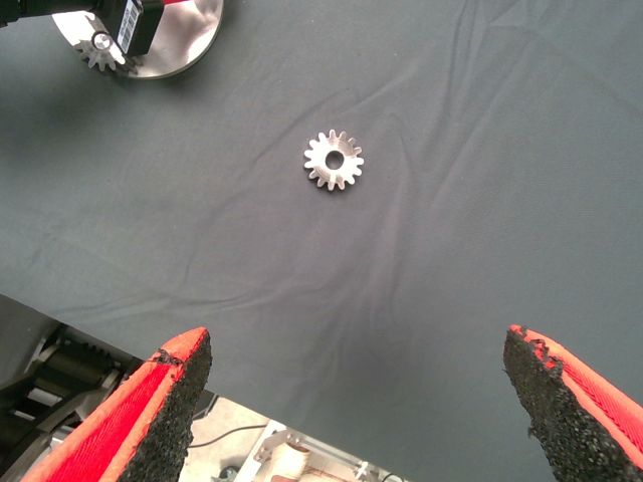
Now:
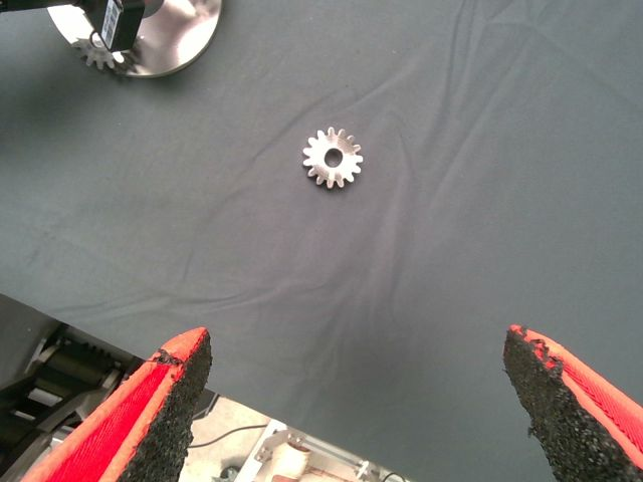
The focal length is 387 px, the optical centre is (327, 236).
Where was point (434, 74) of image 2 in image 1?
[435, 77]
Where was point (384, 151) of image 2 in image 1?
[385, 153]
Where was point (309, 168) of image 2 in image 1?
[310, 170]
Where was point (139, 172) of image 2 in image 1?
[140, 173]
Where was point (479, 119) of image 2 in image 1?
[480, 122]
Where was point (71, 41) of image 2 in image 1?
[73, 43]
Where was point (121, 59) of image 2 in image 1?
[122, 61]
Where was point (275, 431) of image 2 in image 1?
[275, 431]
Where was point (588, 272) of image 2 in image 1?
[588, 275]
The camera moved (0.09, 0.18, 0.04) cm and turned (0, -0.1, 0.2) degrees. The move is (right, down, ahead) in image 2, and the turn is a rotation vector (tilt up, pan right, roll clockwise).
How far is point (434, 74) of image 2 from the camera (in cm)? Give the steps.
Match in image 1: (435, 77)
Lens distortion: small
With the camera's turn undone = (435, 77) rotated by (0, 0.1, -0.2) degrees = (435, 77)
Disparity in y = 77 - 74 = 3 px, too small to triangulate
Depth by eye ≈ 35.3 cm
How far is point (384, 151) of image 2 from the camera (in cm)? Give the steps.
Match in image 1: (385, 153)
Lens distortion: small
With the camera's turn undone = (385, 153) rotated by (0, 0.1, -0.2) degrees = (385, 153)
Disparity in y = 153 - 151 = 2 px, too small to triangulate
Depth by eye ≈ 35.6 cm
